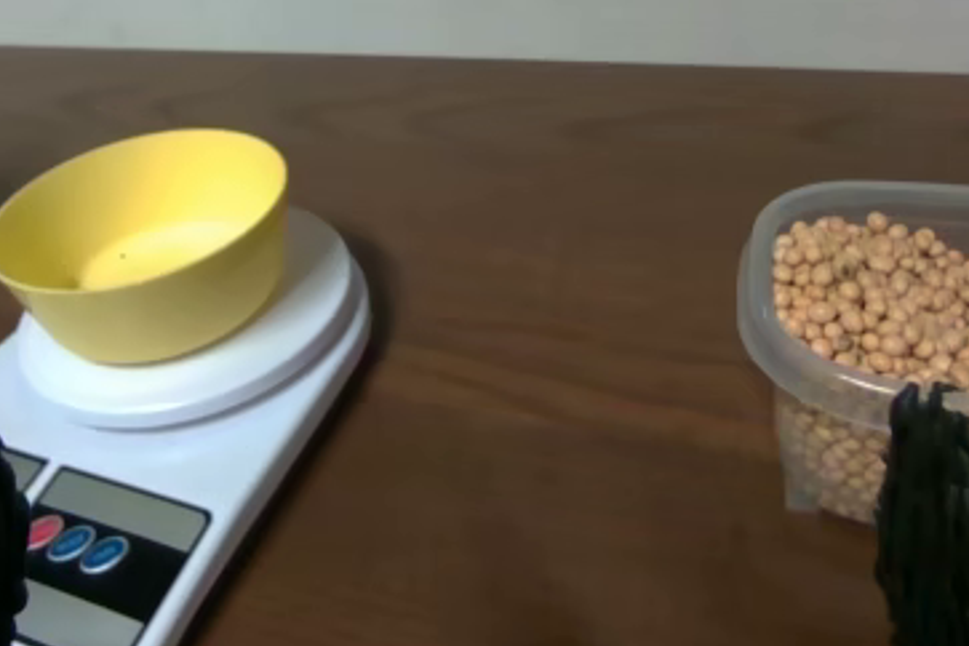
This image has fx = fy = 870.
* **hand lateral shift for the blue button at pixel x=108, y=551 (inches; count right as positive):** -4.1
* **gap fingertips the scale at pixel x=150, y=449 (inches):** 9.5
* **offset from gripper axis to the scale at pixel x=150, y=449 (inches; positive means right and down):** [-4.0, +5.5]
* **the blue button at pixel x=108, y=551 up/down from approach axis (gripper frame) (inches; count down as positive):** +5.7
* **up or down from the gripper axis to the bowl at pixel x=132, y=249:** down
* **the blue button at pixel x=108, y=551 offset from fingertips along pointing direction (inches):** 5.1
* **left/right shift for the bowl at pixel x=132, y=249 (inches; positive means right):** -5.2
